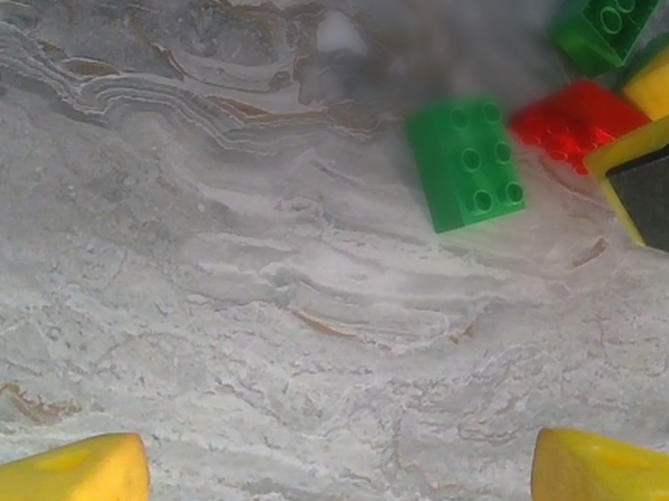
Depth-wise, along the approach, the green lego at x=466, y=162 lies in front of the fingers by 15.2 cm.
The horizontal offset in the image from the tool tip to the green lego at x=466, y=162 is 4.9 cm right.
